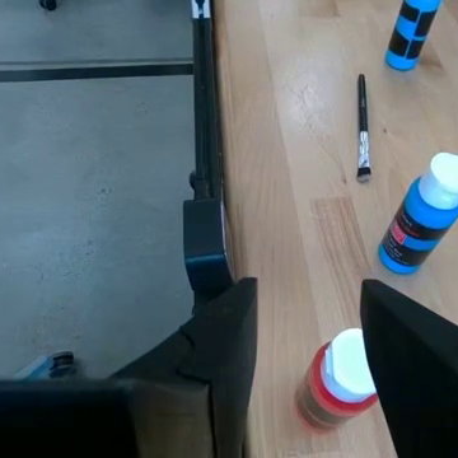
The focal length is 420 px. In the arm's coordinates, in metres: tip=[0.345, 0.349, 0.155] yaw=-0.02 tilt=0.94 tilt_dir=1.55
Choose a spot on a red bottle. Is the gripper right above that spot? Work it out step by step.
Red bottle: pixel (340, 377)
Going straight down, the gripper lands at: (289, 410)
Offset right in the image ≈ 0.016 m
Offset up in the image ≈ -0.005 m (measured parallel to the ground, though from here the point appears above the landing spot)
Image right, in the arm's axes = (cos(yaw), sin(yaw)) = (cos(-0.02), sin(-0.02)) = (1.000, -0.020)
Image up, in the arm's axes = (-sin(yaw), cos(yaw)) = (0.020, 1.000)
Move = offset right × image right + offset up × image up = 0.016 × (1.000, -0.020) + (-0.005) × (0.020, 1.000) = (0.016, -0.005) m
Target = tip + move = (0.345, 0.349) + (0.016, -0.005) = (0.361, 0.344) m
Length of the move = √(0.016² + (-0.005)²) = 0.017 m
Lined up (within 0.02 m)? 0.017 < 0.02, so yes
